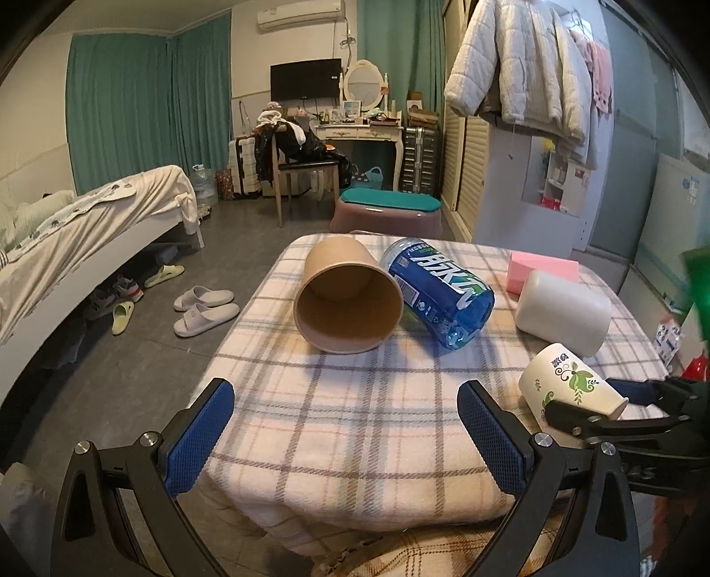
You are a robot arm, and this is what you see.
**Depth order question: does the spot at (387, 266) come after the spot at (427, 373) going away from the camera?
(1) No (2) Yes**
(2)

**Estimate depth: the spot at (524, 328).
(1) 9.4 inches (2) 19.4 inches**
(1)

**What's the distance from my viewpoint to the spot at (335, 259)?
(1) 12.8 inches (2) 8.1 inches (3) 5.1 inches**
(2)

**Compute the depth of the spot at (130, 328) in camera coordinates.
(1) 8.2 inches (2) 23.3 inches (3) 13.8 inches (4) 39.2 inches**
(4)

